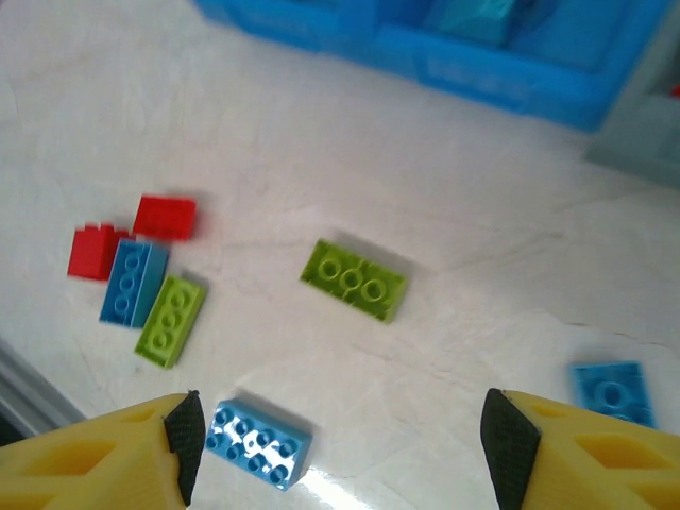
Suppose the arm on whichever side of the frame is closer handles the red lego at pixel (96, 243). Is that the left-side arm?
A: yes
B: no
Answer: A
If the image is split into two equal columns numbered 0 and 1 from the left, which holds the red lego at pixel (96, 243), column 1 or column 0?
A: column 0
B: column 1
Answer: A
